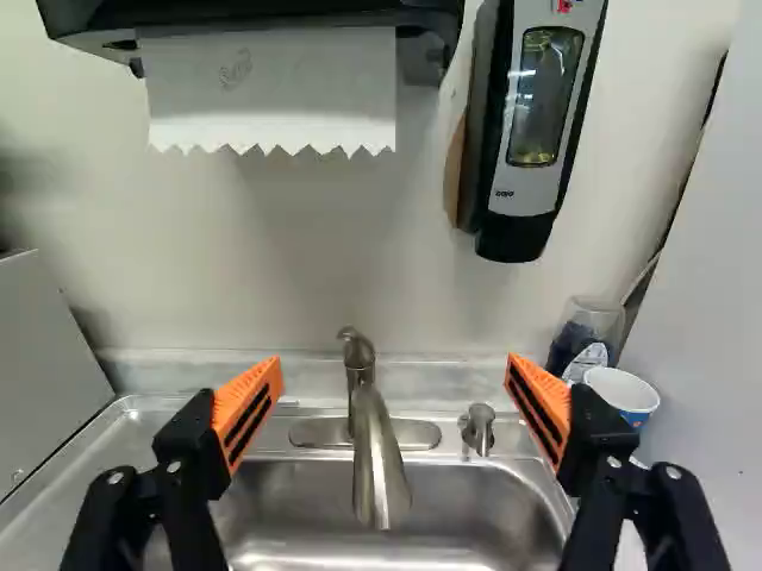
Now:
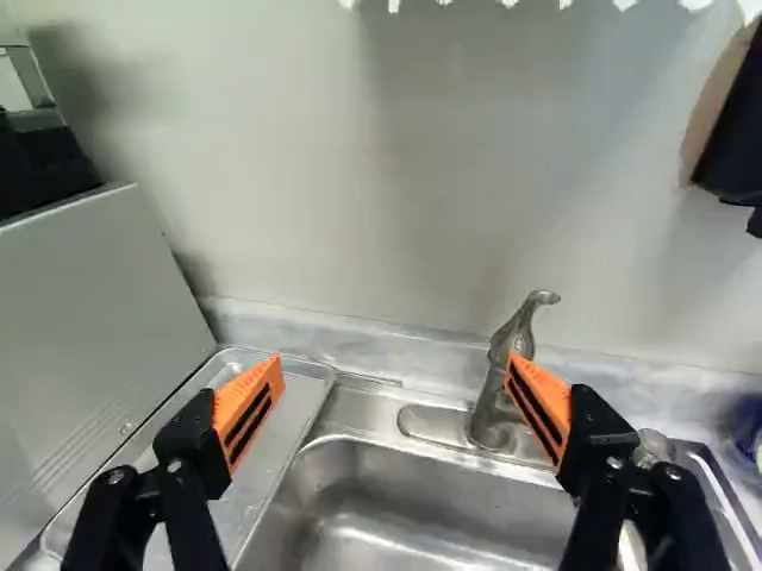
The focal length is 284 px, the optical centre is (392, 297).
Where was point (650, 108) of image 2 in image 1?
[416, 185]
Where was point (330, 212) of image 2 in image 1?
[217, 263]
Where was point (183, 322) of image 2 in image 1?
[78, 372]
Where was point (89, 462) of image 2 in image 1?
out of view
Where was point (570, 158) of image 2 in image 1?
[379, 217]
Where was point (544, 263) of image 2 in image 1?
[385, 288]
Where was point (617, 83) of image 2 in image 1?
[392, 172]
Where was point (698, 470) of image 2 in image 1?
[524, 432]
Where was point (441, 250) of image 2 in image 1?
[310, 285]
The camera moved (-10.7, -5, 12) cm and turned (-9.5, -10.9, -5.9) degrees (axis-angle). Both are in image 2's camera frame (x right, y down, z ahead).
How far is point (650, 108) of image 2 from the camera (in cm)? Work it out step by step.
In image 1: (416, 185)
Lens distortion: too large to triangulate
Depth by eye ≈ 25.7 cm
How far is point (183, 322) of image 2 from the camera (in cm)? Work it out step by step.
In image 1: (78, 372)
Lens distortion: too large to triangulate
Depth by eye ≈ 44.7 cm
